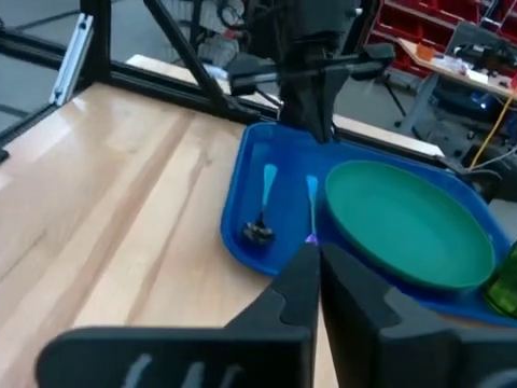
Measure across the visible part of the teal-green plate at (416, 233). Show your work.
Actual size ~ 23.6 cm
Edge pixels: (330, 174), (486, 278)
Size in the image = sqrt((486 - 330)**2 + (278 - 174)**2) = 187 px
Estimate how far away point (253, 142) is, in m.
0.576
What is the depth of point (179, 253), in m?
0.359
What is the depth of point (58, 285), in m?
0.295
